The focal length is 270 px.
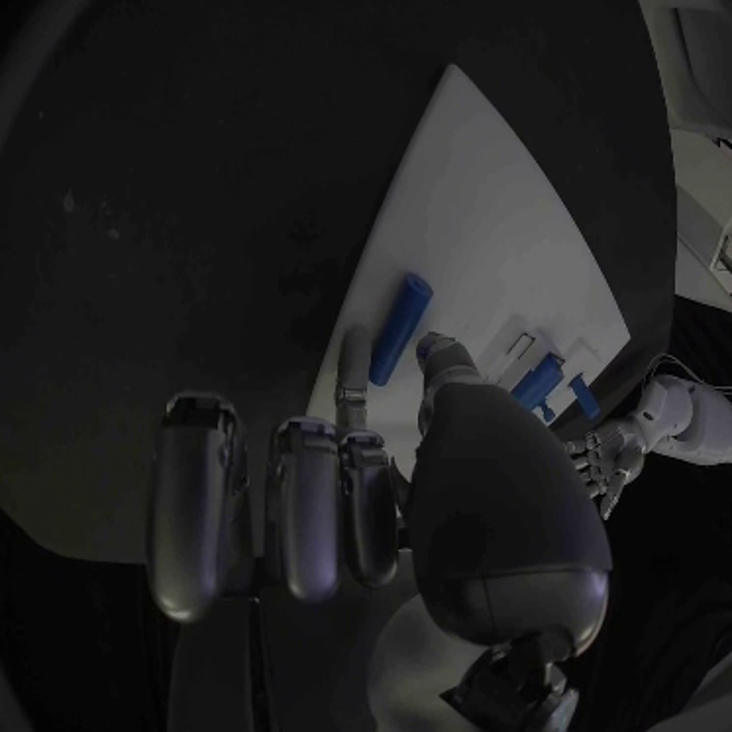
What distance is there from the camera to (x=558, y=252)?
5.40 inches

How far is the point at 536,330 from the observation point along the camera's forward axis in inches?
7.15

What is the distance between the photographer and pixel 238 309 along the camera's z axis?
116mm

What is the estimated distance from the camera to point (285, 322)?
12.6cm

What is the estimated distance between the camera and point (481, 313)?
15.3 centimetres

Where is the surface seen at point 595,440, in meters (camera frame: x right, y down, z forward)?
(0.384, 0.092, 0.330)

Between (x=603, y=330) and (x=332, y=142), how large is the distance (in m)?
0.305

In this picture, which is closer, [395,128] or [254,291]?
[395,128]

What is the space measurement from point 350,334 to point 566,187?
0.139m

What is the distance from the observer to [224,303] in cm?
11.2

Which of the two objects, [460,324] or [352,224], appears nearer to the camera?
[352,224]

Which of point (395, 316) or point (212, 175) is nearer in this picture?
point (212, 175)

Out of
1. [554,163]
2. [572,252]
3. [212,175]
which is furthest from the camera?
[572,252]

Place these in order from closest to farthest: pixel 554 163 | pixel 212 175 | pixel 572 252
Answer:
pixel 212 175 < pixel 554 163 < pixel 572 252

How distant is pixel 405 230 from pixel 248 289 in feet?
0.235

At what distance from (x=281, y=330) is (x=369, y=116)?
85 millimetres

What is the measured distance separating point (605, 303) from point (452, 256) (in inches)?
7.78

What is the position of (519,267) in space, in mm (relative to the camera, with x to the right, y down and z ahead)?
(90, -49, 138)

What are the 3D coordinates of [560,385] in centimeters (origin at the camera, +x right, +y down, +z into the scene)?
(22.2, 1.4, 25.1)

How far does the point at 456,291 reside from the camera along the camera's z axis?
13.8 cm

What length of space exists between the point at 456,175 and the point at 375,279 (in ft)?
0.170

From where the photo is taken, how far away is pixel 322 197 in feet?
0.319

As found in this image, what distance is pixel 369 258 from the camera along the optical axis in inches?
4.50
